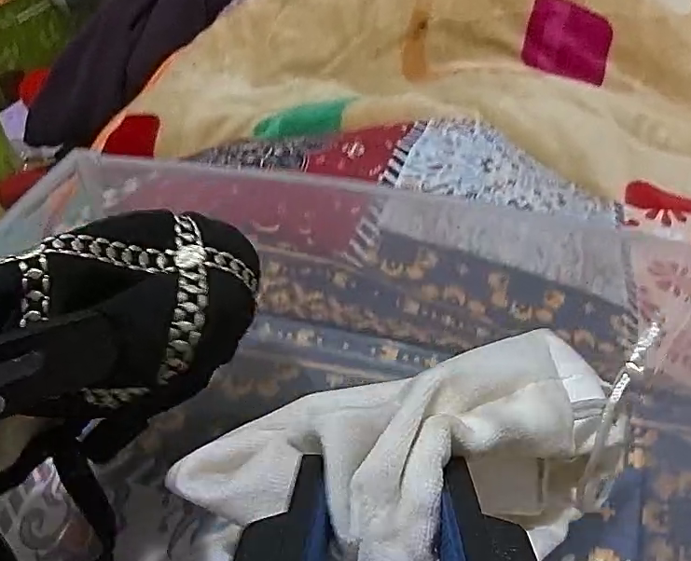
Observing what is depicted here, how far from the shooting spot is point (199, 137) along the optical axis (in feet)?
1.798

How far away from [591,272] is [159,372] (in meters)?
0.139

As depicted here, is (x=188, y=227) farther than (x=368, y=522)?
Yes

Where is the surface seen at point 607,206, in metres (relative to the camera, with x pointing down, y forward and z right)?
(-0.057, 0.384, 0.187)

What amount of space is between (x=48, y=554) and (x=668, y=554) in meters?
0.214

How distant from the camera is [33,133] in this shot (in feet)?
2.428

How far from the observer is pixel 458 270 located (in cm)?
20.1

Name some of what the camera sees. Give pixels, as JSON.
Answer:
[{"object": "drawstring", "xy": [615, 398]}]

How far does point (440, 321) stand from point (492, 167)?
173 mm

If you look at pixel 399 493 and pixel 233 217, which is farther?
pixel 233 217

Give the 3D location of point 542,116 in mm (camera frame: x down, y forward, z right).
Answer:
(-136, 435, 156)

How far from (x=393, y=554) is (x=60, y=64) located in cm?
85.9

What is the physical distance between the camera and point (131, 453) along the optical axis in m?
0.204

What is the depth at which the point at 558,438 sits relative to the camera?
0.391 feet

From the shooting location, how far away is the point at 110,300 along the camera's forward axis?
0.140 m

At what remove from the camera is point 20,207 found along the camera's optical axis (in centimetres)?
20.0

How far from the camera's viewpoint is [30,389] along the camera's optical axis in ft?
0.354

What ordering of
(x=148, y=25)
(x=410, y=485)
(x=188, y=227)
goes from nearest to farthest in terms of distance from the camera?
(x=410, y=485) < (x=188, y=227) < (x=148, y=25)
